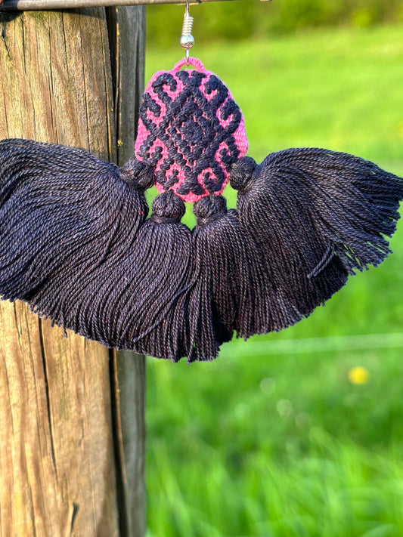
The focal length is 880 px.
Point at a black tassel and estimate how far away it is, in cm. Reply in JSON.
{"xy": [153, 286], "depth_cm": 21.7}
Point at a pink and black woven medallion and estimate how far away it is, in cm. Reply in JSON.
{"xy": [190, 131], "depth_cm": 21.9}
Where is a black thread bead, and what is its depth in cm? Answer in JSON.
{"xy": [242, 172], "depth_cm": 22.3}
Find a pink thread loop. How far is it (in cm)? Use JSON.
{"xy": [188, 63], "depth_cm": 22.4}
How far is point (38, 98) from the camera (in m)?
0.23
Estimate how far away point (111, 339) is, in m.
0.22
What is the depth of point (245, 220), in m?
0.22
